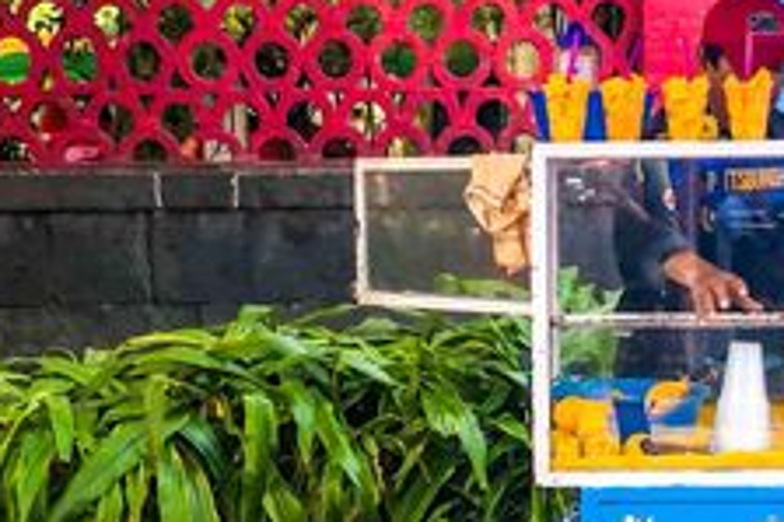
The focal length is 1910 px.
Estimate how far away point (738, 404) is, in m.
3.666
